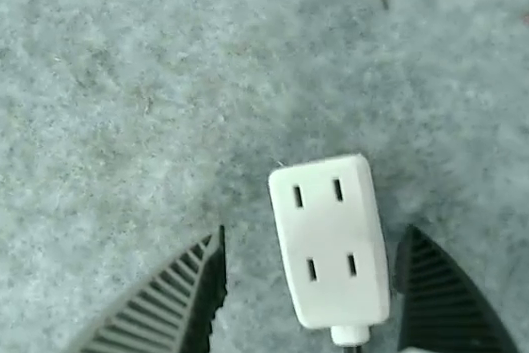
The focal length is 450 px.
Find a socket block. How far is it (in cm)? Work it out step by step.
Position in the image: (324, 222)
Endpoints: (283, 263), (384, 244)
Apparent span = sqrt((384 - 283)**2 + (263 - 244)**2) = 103 px
True span ~ 3.0 cm
Distance = focal length * true span / apparent span = 450 * 3.0 / 103 = 13.1 cm
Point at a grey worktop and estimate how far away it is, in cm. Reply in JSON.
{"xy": [86, 72], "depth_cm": 16.2}
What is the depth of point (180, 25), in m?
0.16
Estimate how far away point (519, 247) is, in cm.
12.8
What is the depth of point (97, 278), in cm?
15.4
